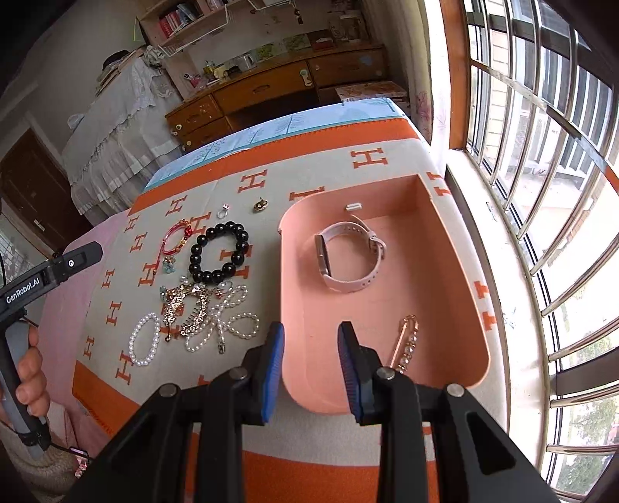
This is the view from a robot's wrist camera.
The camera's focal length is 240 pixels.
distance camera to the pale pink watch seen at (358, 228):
21.5 cm
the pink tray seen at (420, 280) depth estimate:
18.7 cm
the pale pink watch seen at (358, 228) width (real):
5.8 cm
